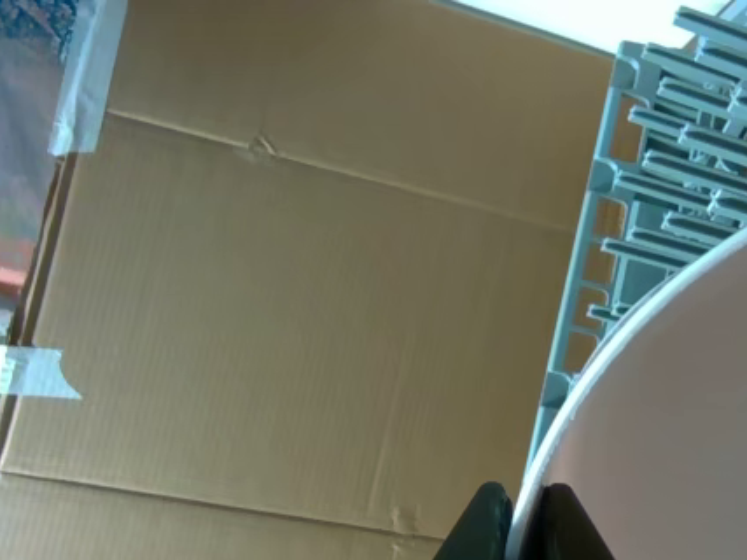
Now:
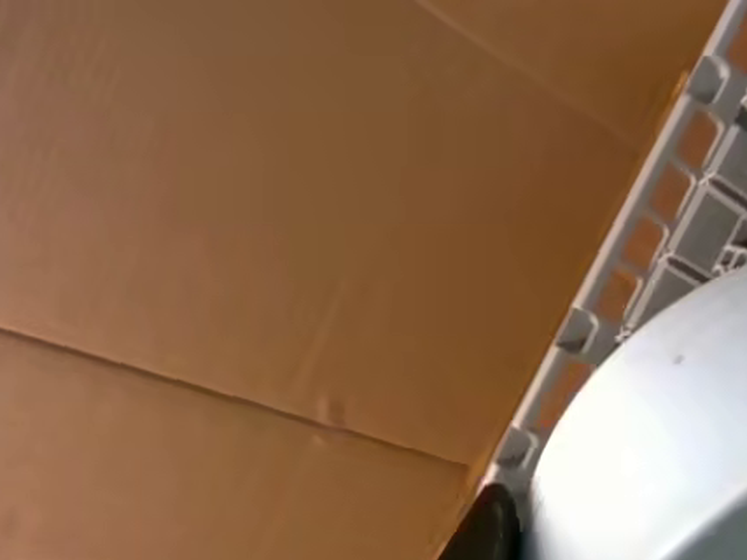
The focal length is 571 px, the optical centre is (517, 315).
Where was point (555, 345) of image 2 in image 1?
[540, 407]
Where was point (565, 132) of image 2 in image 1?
[541, 246]
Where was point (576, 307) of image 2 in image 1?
[549, 371]
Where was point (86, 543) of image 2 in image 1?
out of view
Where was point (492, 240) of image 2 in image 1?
[504, 346]
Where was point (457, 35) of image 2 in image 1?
[437, 202]
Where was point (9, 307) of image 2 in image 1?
[158, 476]
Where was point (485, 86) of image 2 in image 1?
[467, 230]
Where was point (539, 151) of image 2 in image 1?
[524, 266]
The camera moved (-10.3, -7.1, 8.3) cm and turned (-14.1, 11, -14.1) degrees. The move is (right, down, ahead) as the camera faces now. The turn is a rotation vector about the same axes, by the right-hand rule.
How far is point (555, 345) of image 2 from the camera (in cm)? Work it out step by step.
In image 1: (540, 407)
Lens distortion: small
Without the rotation = (540, 407) rotated by (14.1, -11, 14.1) degrees = (425, 256)
Shift in x = 425 - 555 = -130 px
Pixels from centre = 425 - 517 = -92 px
Depth = (focal length * move right - pixels from centre * move ahead) / shift = (571 * (-10.3) - (-92) * 8.3) / (-130) = (-5881.3 - (-763.6)) / (-130) = -5117.7 / (-130) = 39.4 cm
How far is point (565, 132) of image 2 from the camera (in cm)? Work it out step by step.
In image 1: (541, 246)
Lens distortion: small
Without the rotation = (541, 246) rotated by (14.1, -11, 14.1) degrees = (465, 91)
Shift in x = 465 - 565 = -100 px
Pixels from centre = 465 - 517 = -52 px
Depth = (focal length * move right - pixels from centre * move ahead) / shift = (571 * (-10.3) - (-52) * 8.3) / (-100) = (-5881.3 - (-431.6)) / (-100) = -5449.7 / (-100) = 54.5 cm
